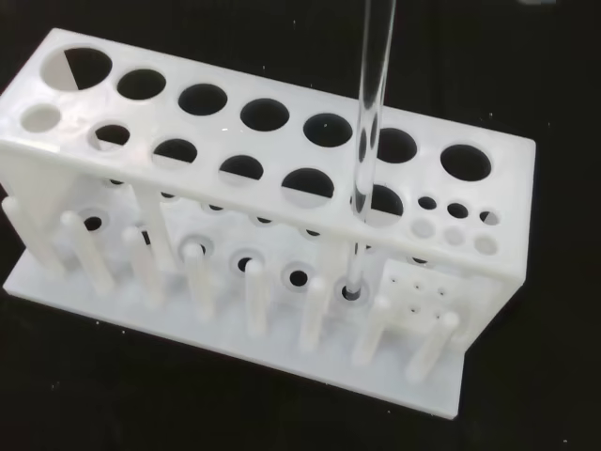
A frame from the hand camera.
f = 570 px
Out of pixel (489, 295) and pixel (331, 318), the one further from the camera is pixel (331, 318).
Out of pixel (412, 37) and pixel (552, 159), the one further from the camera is pixel (412, 37).
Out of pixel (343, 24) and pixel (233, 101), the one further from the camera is pixel (343, 24).
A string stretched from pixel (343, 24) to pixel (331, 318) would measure 23.1 cm.
